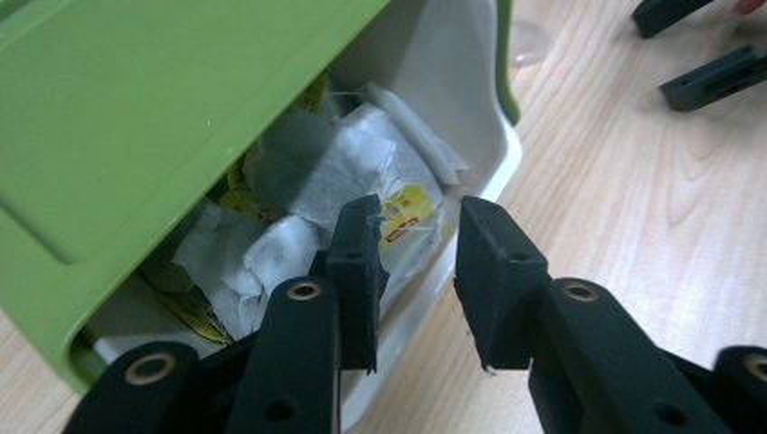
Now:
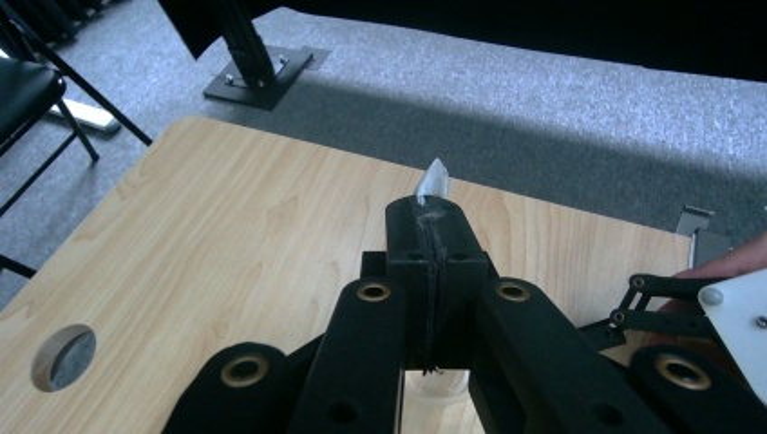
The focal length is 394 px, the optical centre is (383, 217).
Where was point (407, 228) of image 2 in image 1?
on the gripper
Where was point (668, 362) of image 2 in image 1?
on the gripper
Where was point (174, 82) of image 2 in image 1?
out of view
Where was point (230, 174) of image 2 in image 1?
out of view
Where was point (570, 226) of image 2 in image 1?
out of view
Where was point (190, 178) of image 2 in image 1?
out of view
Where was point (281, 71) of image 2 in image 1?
out of view
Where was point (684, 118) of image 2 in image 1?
out of view
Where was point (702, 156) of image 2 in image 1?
out of view
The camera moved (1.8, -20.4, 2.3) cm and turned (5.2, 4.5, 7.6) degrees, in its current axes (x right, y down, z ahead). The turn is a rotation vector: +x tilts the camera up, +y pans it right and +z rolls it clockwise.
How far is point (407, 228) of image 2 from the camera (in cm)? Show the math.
Match in image 1: it moves with the camera, so can't triangulate
Depth ≈ 9.4 cm
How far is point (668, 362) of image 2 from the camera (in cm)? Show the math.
Match in image 1: it moves with the camera, so can't triangulate
Depth ≈ 5.8 cm
